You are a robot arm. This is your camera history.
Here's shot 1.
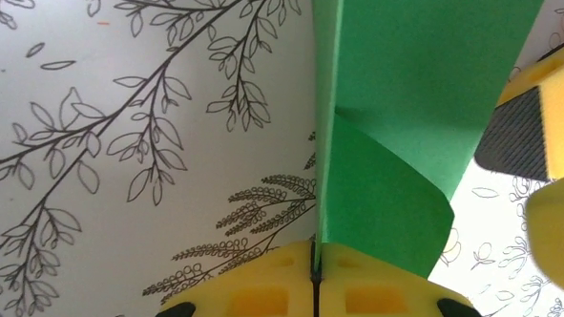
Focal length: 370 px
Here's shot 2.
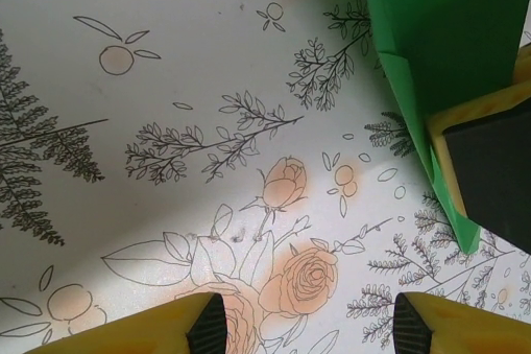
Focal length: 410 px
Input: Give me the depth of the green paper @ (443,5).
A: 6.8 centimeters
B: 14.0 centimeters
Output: B
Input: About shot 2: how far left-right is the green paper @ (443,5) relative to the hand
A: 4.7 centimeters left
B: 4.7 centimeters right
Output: B
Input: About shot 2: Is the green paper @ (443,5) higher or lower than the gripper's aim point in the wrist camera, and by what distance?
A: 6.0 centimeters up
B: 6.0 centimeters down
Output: A
